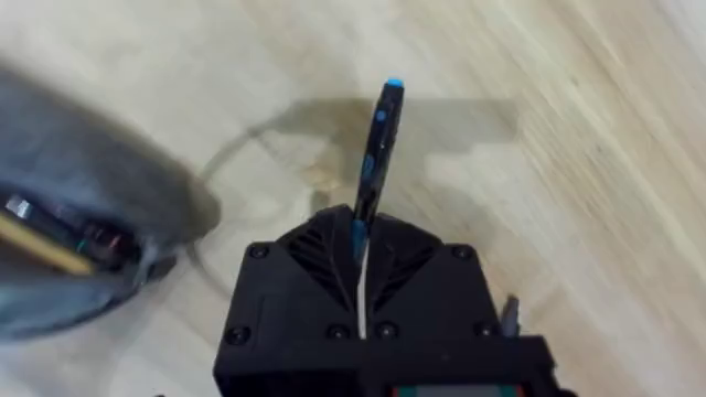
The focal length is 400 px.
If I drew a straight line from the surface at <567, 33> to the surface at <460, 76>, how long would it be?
About 3.3 inches.
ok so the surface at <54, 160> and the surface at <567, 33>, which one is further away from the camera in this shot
The surface at <567, 33>.
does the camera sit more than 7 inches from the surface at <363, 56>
Yes.
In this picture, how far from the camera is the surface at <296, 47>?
About 10.6 inches.
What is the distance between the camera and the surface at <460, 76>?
About 11.1 inches.
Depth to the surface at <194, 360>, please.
About 11.8 inches.
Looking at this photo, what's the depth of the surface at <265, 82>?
About 10.6 inches.
